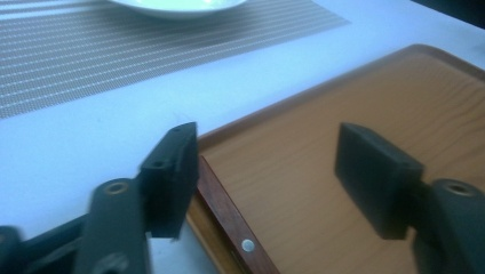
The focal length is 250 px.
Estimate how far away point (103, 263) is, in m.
0.046
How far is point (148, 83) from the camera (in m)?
0.215
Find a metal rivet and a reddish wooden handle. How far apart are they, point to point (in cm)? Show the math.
Metal rivet: at (247, 244), depth ~ 12.9 cm
Reddish wooden handle: at (229, 219), depth ~ 13.8 cm
Difference in the image plane ~ 1.4 cm
Depth difference = 13.8 - 12.9 = 0.9 cm
Distance = sqrt(difference in the image plane**2 + depth difference**2) = sqrt(1.4**2 + 0.9**2) = 1.7 cm
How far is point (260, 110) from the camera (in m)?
0.203
